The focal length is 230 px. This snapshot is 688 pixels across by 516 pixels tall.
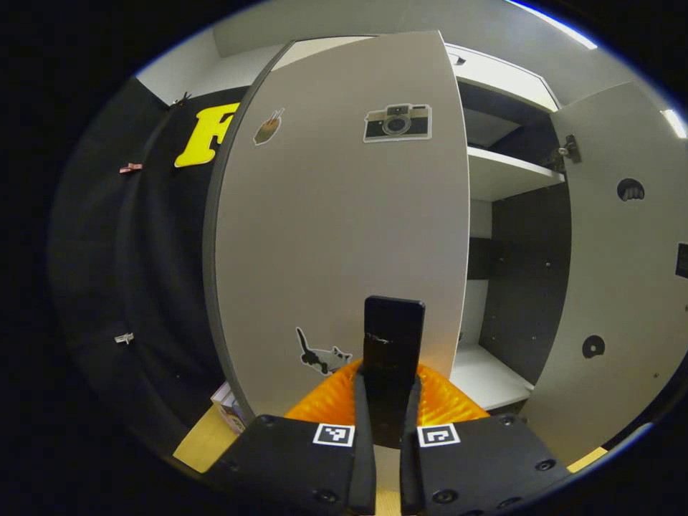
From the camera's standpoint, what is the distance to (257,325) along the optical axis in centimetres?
14.8

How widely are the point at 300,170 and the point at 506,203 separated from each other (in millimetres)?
285

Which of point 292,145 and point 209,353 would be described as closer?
point 292,145

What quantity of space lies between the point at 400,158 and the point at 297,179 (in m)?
0.064

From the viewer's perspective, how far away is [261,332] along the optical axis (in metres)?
0.148

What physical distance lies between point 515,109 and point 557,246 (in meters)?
0.183

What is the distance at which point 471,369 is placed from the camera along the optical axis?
0.772ft

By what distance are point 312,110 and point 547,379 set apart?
349mm

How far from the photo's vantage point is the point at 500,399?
0.502 ft

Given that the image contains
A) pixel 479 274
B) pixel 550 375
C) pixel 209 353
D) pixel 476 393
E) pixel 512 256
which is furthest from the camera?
pixel 209 353

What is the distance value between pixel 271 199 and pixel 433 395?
0.505 ft

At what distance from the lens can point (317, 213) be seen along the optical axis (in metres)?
0.133

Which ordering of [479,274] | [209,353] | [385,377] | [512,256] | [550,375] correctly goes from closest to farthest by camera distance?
[385,377] → [550,375] → [512,256] → [479,274] → [209,353]

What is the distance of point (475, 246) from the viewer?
1.039 ft

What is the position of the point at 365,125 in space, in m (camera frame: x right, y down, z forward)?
(0.008, -0.092, 0.121)

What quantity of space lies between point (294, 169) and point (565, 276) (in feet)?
0.844

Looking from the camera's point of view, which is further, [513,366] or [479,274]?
[479,274]

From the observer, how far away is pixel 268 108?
13.9 centimetres

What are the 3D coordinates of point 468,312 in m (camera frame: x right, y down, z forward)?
(0.195, 0.099, 0.323)

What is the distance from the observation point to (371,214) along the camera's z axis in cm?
12.3

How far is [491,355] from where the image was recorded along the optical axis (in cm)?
26.3

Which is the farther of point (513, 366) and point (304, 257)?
point (513, 366)

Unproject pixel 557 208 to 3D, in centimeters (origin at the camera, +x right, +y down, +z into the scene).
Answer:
(21.2, -6.1, 15.5)
